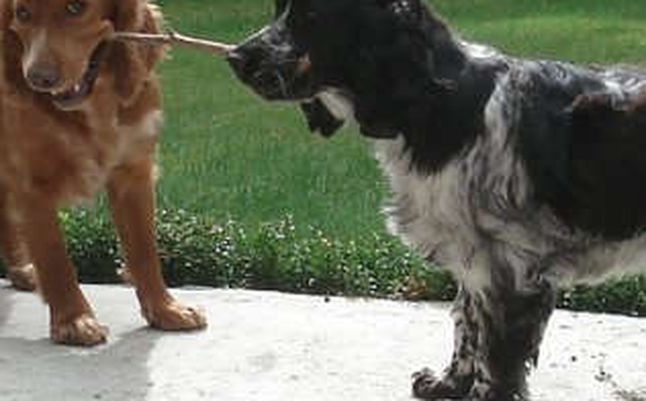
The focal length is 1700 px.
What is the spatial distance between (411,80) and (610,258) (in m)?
0.85

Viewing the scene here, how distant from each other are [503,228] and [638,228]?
1.38 feet

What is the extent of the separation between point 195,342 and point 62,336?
0.47m

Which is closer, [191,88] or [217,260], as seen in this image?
[217,260]

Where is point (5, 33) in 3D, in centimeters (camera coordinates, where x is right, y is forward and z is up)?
(-110, 596, 58)

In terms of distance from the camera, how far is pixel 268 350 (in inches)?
233

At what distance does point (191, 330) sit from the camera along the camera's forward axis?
20.4 ft

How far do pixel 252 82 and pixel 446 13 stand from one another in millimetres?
8944

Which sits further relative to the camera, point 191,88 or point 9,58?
point 191,88

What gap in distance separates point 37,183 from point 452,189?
1.78 metres

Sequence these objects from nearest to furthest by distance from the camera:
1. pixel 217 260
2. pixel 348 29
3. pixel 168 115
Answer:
pixel 348 29, pixel 217 260, pixel 168 115

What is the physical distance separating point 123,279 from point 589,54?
15.9ft

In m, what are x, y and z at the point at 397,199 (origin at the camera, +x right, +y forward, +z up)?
(0.22, 5.13, 0.00)

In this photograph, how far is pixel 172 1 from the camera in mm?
14856

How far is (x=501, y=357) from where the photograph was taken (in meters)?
5.02

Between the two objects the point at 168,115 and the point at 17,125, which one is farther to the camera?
the point at 168,115

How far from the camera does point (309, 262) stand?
6.93 metres

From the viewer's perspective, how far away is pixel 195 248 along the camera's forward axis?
7127 mm

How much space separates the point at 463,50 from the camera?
509 centimetres

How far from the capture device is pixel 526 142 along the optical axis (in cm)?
498

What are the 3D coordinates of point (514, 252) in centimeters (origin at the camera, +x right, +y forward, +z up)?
(56, 498, -15)

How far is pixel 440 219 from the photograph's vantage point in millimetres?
5013

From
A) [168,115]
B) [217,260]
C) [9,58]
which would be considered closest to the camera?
[9,58]
